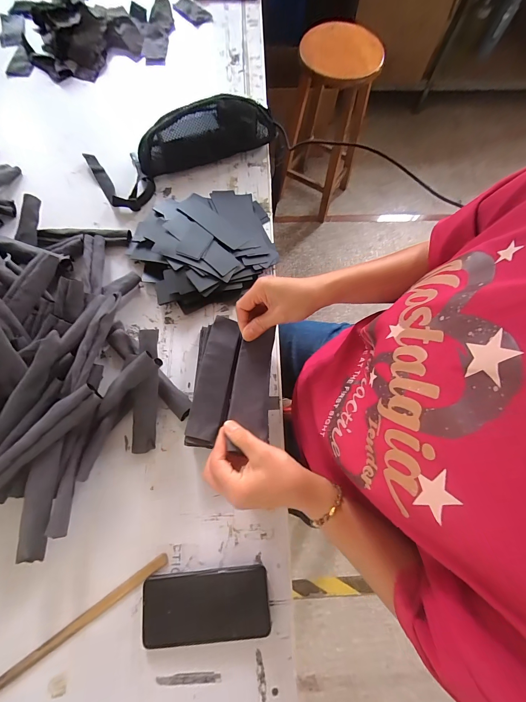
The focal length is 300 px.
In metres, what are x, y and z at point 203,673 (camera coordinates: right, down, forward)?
(-0.077, 0.414, 0.386)

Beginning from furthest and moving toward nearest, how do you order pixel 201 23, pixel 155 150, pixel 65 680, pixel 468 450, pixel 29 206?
pixel 201 23 > pixel 155 150 > pixel 29 206 > pixel 65 680 > pixel 468 450

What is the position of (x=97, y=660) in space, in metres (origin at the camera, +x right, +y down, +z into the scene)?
(-0.214, 0.400, 0.387)

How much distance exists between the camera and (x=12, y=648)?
1.272 ft

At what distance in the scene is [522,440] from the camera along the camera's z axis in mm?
182

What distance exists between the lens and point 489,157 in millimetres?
1757

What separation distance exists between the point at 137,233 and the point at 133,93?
0.533 metres

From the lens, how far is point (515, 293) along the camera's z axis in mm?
210

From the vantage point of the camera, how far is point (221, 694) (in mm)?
377

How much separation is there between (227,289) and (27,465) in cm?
38.1

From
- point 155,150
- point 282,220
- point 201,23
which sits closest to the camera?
point 155,150

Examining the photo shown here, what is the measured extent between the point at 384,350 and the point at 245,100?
0.600 m

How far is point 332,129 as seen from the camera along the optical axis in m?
1.544

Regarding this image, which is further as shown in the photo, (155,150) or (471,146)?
(471,146)

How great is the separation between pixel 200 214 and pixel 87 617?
0.636 m

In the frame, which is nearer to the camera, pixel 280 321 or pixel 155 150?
pixel 280 321

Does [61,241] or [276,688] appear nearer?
[276,688]

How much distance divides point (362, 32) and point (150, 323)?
123.5cm

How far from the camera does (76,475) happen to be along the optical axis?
0.412m

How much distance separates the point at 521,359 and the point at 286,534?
381mm

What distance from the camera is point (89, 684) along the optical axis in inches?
14.96

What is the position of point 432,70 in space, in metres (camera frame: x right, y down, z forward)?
(0.893, -1.486, 1.607)

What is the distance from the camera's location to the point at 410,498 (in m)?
0.228
